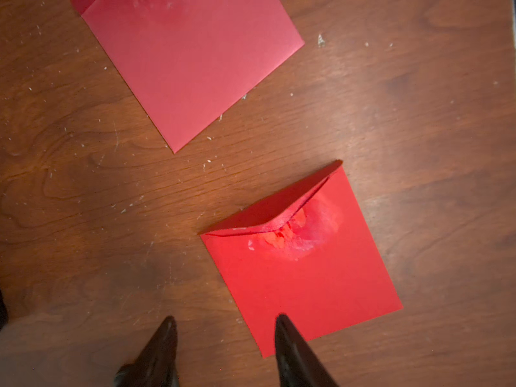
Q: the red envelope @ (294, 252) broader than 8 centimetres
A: Yes.
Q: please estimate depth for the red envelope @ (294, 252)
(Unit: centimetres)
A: The red envelope @ (294, 252) appears at a camera distance of 16.6 centimetres.
